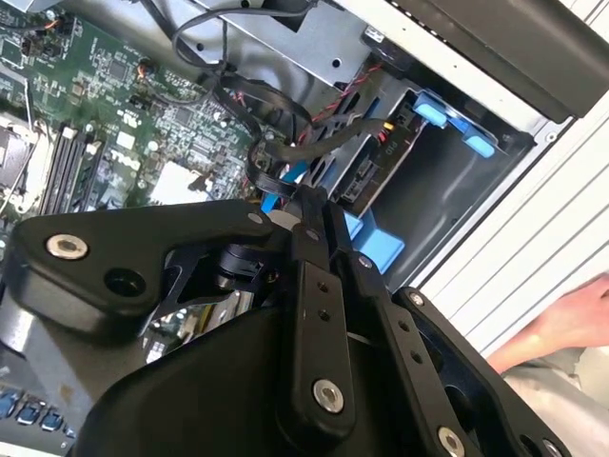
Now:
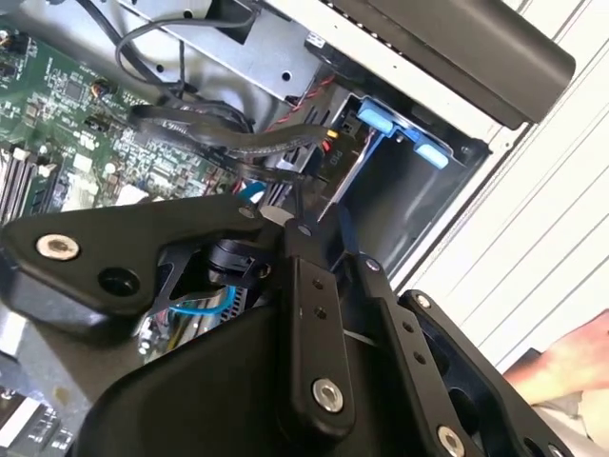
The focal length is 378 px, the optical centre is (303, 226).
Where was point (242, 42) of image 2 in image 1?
[295, 30]
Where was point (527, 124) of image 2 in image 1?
[572, 118]
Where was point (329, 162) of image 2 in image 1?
[385, 152]
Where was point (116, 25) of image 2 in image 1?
[158, 3]
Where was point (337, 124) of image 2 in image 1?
[392, 116]
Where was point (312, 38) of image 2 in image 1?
[371, 32]
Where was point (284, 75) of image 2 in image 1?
[334, 62]
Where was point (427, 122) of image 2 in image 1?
[477, 114]
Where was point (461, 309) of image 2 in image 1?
[478, 279]
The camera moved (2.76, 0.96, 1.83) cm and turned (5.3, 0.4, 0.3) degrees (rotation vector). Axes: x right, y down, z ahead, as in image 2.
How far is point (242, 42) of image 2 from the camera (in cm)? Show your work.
Match in image 1: (295, 30)
Lens distortion: small
Without the rotation = (295, 30) rotated by (-5.3, -0.4, -0.3) degrees = (292, 72)
Parallax in x = 292 - 242 = 50 px
Pixels from centre = 292 - 303 = -11 px
Depth = (focal length * move right - pixels from centre * move ahead) / parallax = (378 * 2.76 - (-11) * 1.83) / 50 = (1043.28 - (-20.13)) / 50 = 1063.41 / 50 = 21.3 cm
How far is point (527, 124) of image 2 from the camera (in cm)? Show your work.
Match in image 1: (572, 118)
Lens distortion: small
Without the rotation = (572, 118) rotated by (-5.3, -0.4, -0.3) degrees = (562, 154)
Parallax in x = 562 - 527 = 35 px
Pixels from centre = 562 - 303 = 259 px
Depth = (focal length * move right - pixels from centre * move ahead) / parallax = (378 * 2.76 - 259 * 1.83) / 35 = (1043.28 - 473.97) / 35 = 569.31 / 35 = 16.3 cm
